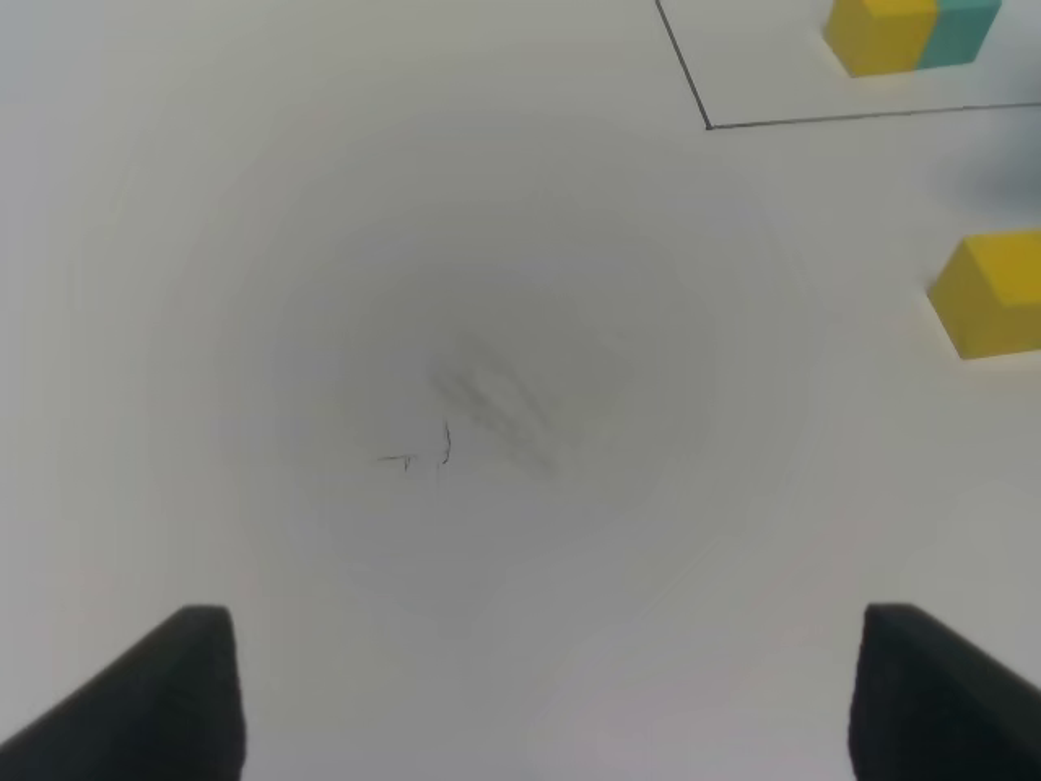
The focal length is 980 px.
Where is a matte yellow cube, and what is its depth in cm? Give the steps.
Location: (984, 296)
Opposite edges: (984, 236), (984, 355)
Span in pixels = 355 - 236 = 119 px
Actual span: about 5.1 cm
Distance = focal length * actual span / span in pixels = 980 * 5.1 / 119 = 42.0 cm
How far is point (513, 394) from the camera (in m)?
0.415
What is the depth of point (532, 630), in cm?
35.6
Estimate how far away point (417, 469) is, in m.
0.391
